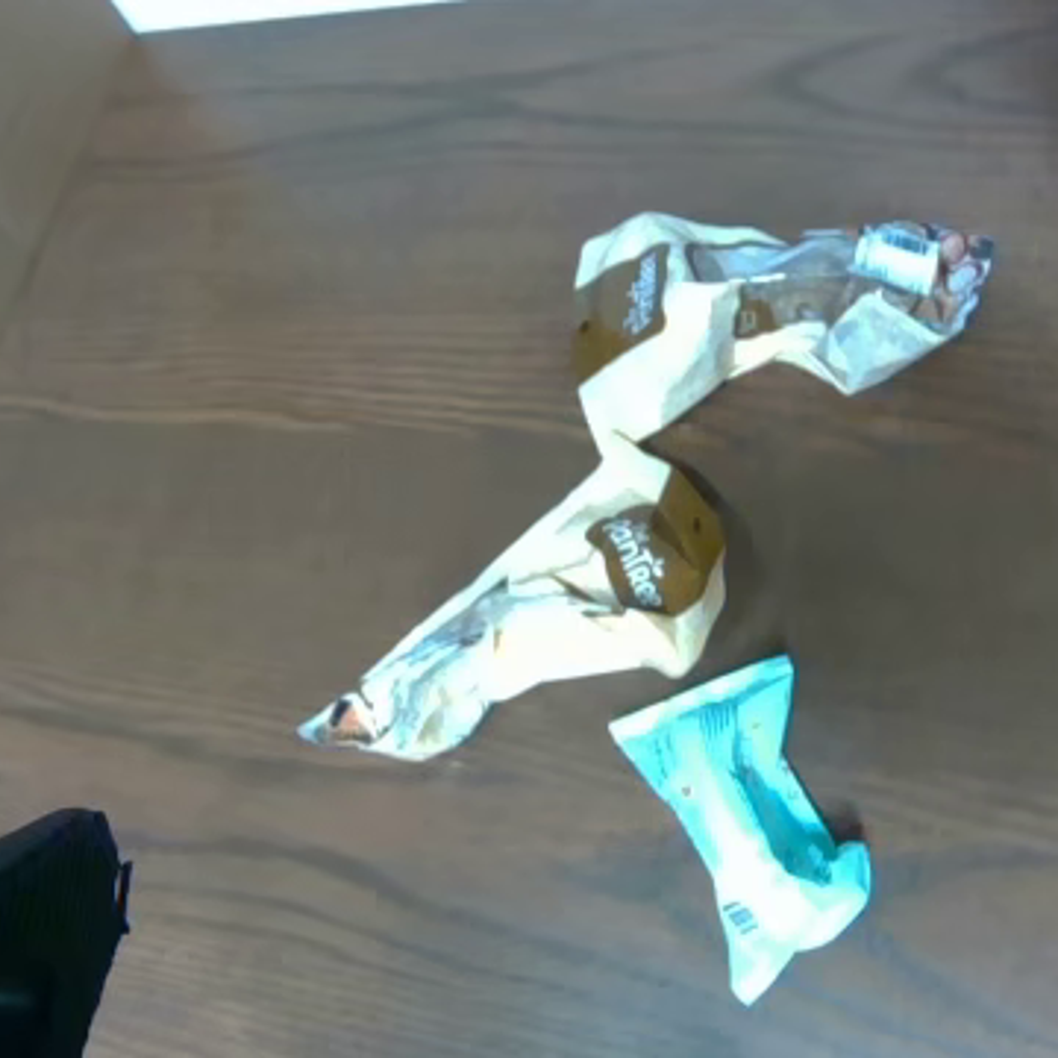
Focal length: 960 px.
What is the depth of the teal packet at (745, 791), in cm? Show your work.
Physical size ≈ 11.3 cm
Opposite edges: (697, 689), (817, 944)
Apparent size = sqrt((817 - 697)^2 + (944 - 689)^2) = 282 px
Distance = focal length * physical size / apparent size = 960 * 11.3 / 282 = 38.5 cm
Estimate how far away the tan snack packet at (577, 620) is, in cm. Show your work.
Physical size ≈ 17.5 cm
Opposite edges: (431, 756), (704, 502)
Apparent size = sqrt((704 - 431)^2 + (756 - 502)^2) = 373 px
Distance = focal length * physical size / apparent size = 960 * 17.5 / 373 = 45.0 cm
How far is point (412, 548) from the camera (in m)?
0.52
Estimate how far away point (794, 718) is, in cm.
43.6
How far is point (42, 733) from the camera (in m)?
0.53
